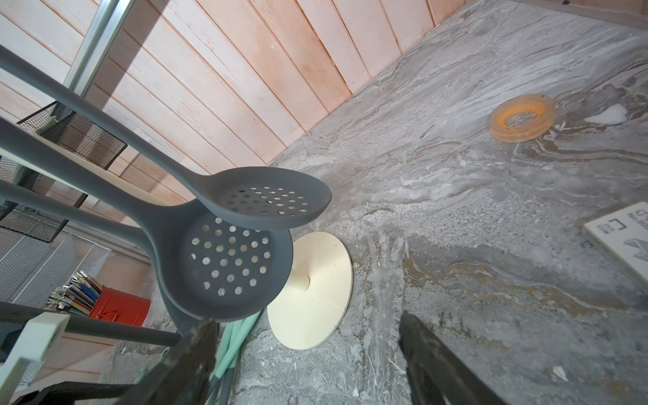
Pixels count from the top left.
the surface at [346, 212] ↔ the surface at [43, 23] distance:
65 cm
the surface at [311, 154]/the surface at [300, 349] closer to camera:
the surface at [300, 349]
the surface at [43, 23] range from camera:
43 cm
